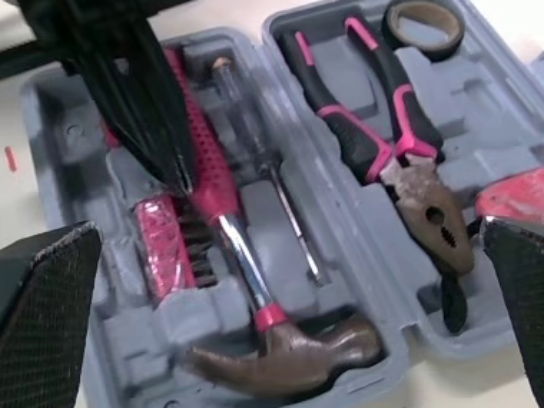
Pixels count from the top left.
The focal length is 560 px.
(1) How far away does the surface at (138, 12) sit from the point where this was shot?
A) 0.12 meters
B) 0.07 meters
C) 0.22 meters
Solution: C)
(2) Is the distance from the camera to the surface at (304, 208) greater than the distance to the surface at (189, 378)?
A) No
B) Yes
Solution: B)
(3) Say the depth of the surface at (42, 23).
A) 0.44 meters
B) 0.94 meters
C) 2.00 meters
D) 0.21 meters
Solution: D)
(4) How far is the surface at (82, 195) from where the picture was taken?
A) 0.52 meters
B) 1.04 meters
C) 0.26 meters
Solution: C)
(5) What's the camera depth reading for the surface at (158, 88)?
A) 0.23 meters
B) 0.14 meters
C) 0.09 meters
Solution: A)
